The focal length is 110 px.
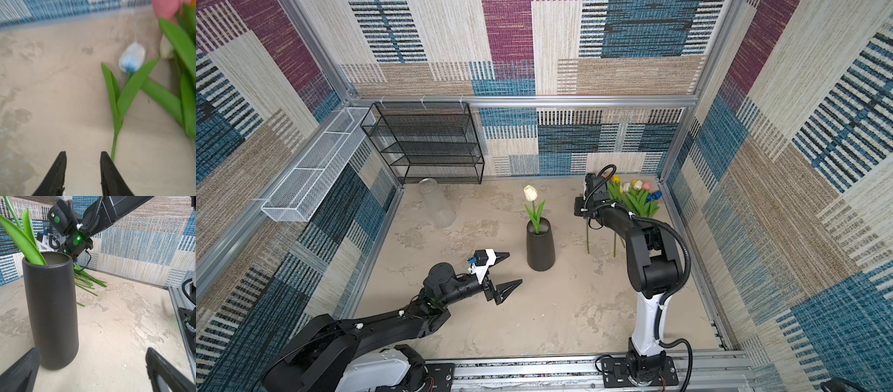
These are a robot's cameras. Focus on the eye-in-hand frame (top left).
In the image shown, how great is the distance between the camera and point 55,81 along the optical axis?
0.640 ft

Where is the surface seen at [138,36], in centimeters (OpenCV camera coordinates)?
(6.9, -10.1, 20.4)

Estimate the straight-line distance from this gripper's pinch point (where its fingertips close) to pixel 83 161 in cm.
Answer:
7.9

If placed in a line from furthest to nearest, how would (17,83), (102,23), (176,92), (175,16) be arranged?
(102,23)
(17,83)
(176,92)
(175,16)

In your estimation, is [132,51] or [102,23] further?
[102,23]

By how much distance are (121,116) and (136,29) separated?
0.154m

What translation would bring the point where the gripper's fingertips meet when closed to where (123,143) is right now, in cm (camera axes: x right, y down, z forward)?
(4.9, 1.2, 7.2)

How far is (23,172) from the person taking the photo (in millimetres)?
162

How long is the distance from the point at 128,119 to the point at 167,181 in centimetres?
8.3

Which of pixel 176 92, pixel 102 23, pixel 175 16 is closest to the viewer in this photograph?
pixel 175 16

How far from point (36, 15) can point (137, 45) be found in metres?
0.247

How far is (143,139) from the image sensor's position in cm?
16.6

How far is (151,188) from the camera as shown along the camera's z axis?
153 mm

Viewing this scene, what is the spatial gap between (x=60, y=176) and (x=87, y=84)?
0.453 ft

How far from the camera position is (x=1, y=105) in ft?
0.626

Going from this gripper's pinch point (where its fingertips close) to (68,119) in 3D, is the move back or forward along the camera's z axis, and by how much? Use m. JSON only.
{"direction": "forward", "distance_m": 0.084}

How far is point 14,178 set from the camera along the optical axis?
0.161m

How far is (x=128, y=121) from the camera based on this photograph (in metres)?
0.173

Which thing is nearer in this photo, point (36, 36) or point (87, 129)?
point (87, 129)

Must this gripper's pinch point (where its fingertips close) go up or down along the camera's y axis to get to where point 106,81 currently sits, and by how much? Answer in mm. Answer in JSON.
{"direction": "up", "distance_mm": 75}

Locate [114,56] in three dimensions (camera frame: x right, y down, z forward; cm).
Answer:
(2.7, -6.8, 19.8)

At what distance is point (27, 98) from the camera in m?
0.191

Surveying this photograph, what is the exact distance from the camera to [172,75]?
0.607 feet

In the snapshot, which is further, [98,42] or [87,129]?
[98,42]

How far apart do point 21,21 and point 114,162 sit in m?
0.362

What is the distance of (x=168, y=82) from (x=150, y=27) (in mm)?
99

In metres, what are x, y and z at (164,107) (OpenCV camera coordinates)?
(0.090, 0.012, 0.168)
